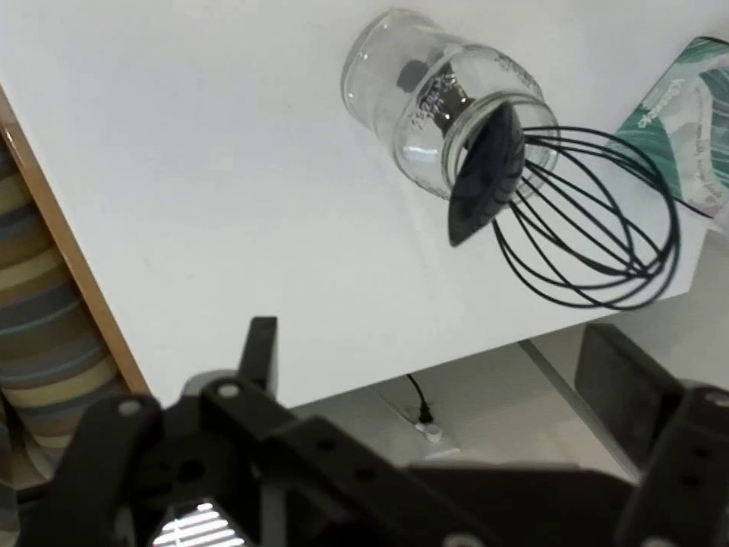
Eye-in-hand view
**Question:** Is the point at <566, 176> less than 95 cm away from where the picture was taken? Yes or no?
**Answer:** Yes.

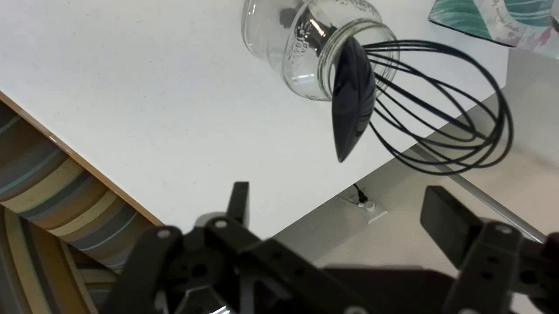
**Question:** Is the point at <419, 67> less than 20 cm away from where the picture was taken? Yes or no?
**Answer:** No.

